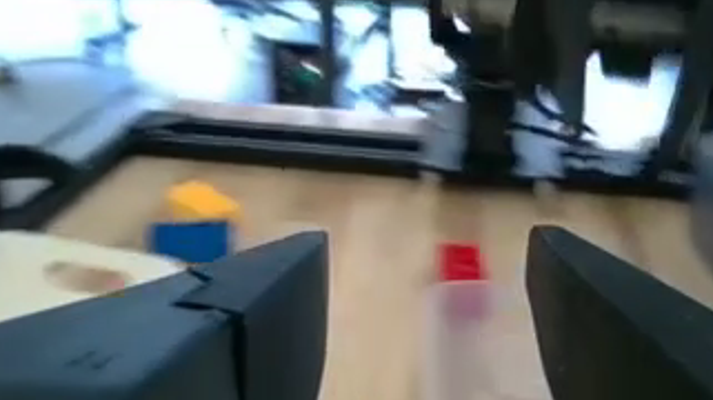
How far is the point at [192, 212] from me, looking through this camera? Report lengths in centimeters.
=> 60.8 centimeters
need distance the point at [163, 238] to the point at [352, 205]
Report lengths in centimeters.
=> 17.8 centimeters
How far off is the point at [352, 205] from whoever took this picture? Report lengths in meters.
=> 0.659 meters
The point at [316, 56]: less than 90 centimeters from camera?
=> no
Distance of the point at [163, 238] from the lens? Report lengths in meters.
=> 0.559 meters
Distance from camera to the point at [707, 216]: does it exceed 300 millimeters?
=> yes
